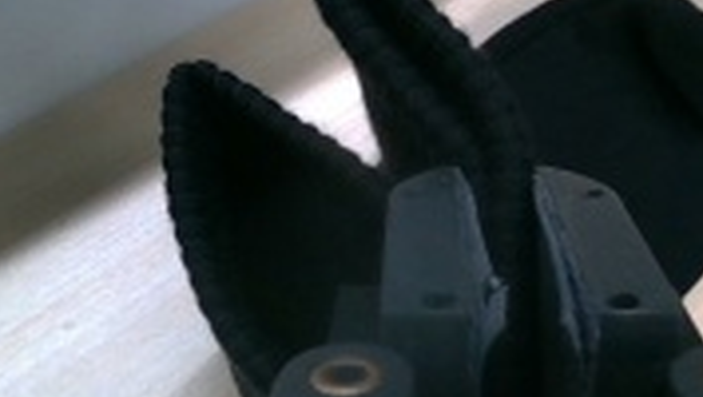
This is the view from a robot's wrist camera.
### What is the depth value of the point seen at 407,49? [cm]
That's 12.9 centimeters.

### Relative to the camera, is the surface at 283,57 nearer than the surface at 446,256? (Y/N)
N.

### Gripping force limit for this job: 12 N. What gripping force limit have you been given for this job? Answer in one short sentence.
The gripping force limit is 12 N.

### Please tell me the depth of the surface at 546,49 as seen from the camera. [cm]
23.7 centimeters, roughly.

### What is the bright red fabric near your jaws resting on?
The fabric is black, not red.

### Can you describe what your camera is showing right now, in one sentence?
A dark two-jawed gripper is closed around the edge of a black fabric item with thick stitched edges, above a pale wood-look surface.

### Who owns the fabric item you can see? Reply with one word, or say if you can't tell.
Unknown.

